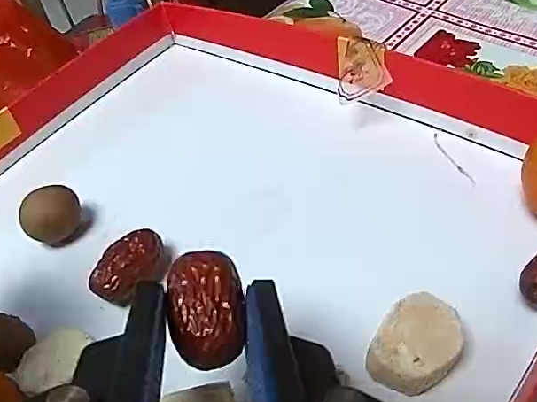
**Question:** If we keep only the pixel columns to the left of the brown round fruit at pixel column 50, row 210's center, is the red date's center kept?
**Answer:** no

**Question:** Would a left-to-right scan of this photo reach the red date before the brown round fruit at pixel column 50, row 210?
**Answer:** no

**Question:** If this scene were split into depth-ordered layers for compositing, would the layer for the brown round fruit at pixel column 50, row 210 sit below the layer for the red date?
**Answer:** yes

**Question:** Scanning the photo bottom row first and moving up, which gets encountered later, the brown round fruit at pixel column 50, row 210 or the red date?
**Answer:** the brown round fruit

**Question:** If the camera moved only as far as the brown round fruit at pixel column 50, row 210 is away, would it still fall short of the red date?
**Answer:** no

